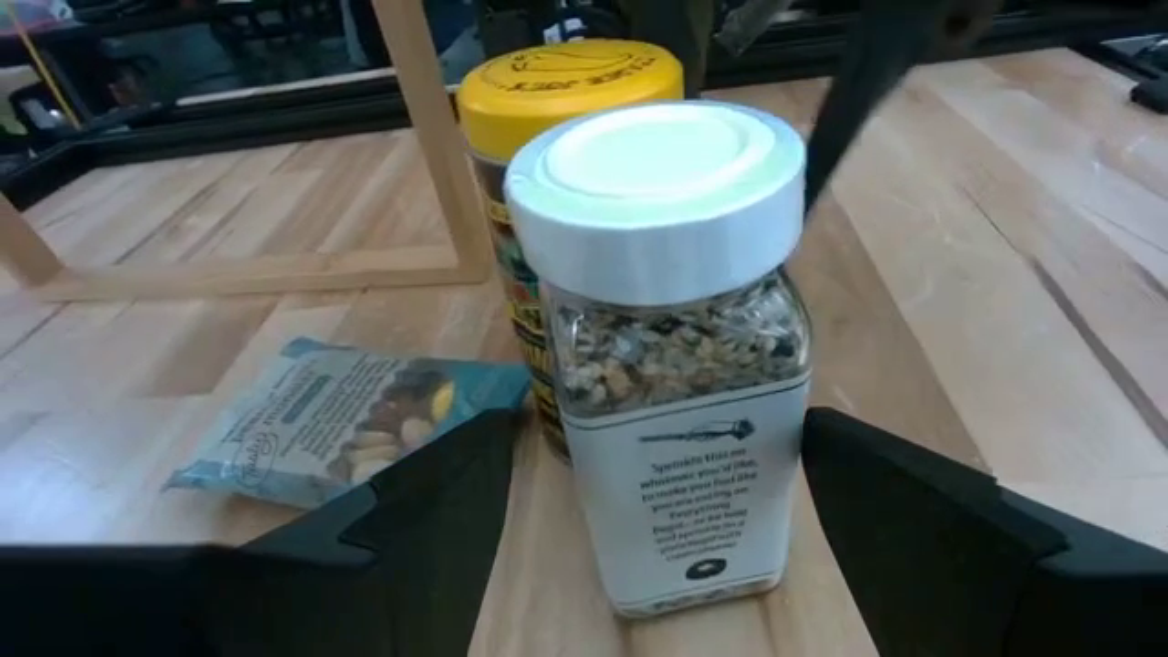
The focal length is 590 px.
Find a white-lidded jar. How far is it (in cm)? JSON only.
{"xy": [654, 188], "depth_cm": 8.1}
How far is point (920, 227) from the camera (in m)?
0.266
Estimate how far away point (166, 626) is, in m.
0.038
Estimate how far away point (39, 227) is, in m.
0.398
